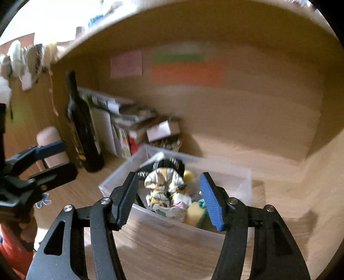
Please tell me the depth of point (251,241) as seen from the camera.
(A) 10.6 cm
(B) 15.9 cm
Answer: B
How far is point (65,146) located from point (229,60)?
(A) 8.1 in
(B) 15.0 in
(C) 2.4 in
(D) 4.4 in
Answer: B
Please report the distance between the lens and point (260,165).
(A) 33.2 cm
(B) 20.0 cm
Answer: A
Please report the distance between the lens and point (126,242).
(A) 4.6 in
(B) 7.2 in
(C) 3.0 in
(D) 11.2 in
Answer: B
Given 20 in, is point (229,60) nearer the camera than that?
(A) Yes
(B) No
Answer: A
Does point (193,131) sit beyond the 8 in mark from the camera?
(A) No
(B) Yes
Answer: B
